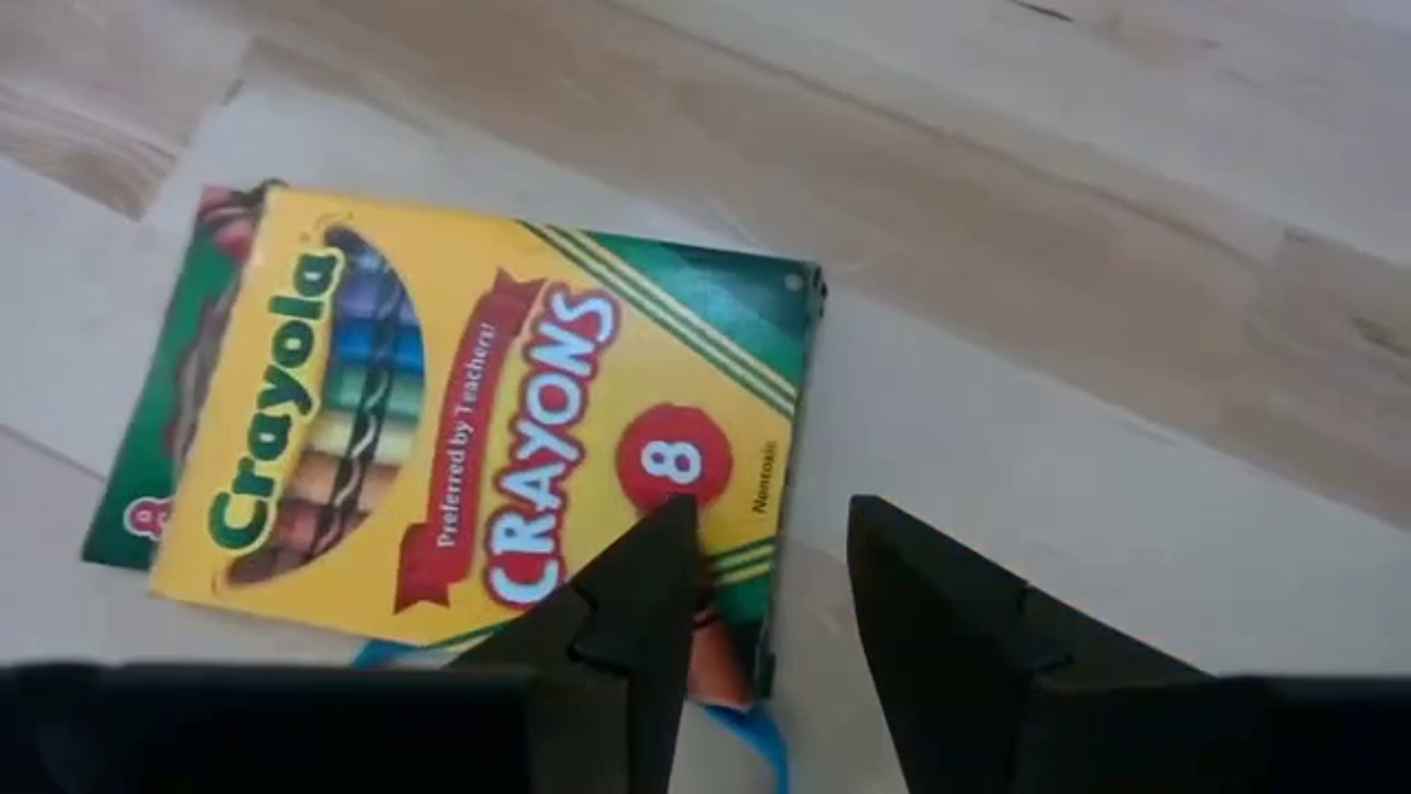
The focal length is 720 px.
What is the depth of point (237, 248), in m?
0.13
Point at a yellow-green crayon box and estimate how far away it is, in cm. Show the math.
Pixel: (497, 376)
Edge pixels: (207, 394), (785, 479)
Span in pixels = √((785 - 207)² + (479 - 394)²) = 584 px
Real span ≈ 9.8 cm
Distance from the camera = focal length · real span / span in pixels = 720 · 9.8 / 584 = 12.1 cm
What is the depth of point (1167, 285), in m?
0.12
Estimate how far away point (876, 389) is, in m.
0.12
